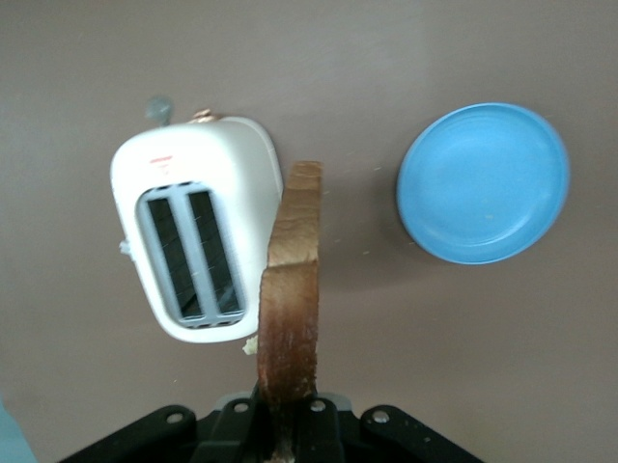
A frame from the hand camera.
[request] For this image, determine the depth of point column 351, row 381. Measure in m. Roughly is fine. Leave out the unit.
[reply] 0.58
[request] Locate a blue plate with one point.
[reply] column 482, row 183
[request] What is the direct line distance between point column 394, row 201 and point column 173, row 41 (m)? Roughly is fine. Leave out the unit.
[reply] 0.34
